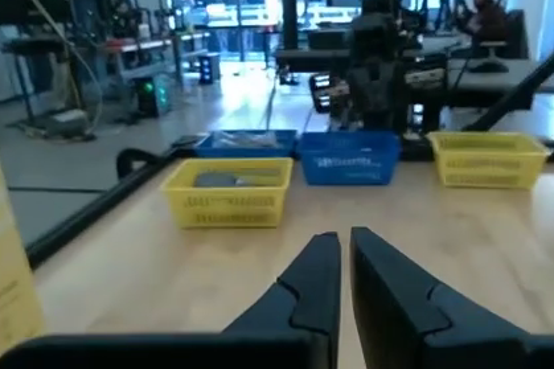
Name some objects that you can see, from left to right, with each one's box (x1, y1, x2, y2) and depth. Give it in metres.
1. yellow plastic basket: [160, 157, 294, 227], 0.513 m
2. blue plastic basket: [196, 130, 297, 159], 0.713 m
3. yellow plastic basket: [428, 132, 550, 189], 0.589 m

